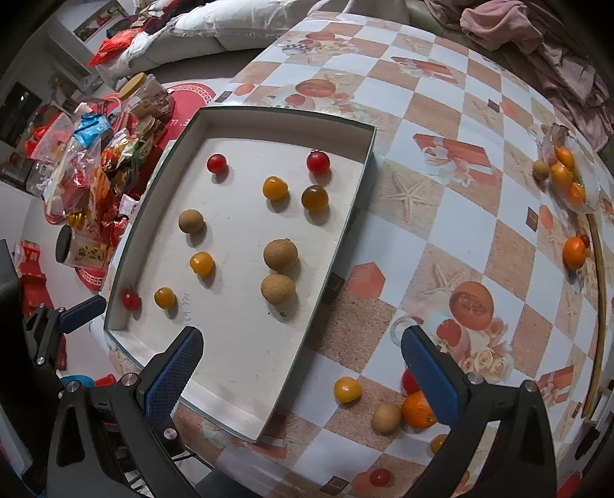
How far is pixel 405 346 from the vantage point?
10.0 cm

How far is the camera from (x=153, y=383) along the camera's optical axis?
2.49 inches

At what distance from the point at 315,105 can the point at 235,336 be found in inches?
10.27

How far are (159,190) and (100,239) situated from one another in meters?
0.466

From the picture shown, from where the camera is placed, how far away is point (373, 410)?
16.7 cm

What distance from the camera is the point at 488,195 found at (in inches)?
7.00

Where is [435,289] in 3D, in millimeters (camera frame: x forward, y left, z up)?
(176, -113, -23)

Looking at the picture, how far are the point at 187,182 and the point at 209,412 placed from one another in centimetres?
24.1

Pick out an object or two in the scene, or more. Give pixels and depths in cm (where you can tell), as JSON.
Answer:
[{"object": "lone orange", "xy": [574, 252]}, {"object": "checkered tablecloth", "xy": [453, 214], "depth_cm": 18.3}]

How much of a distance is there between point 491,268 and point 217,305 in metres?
0.258

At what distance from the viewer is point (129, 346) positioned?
19.7 cm

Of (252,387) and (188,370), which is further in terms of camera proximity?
(252,387)

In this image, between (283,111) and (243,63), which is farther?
(243,63)

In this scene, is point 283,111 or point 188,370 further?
point 283,111

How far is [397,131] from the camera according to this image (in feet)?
0.681

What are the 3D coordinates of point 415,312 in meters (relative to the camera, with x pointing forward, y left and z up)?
(0.177, -0.094, -0.042)

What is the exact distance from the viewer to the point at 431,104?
206mm

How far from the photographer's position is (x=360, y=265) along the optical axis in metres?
0.192
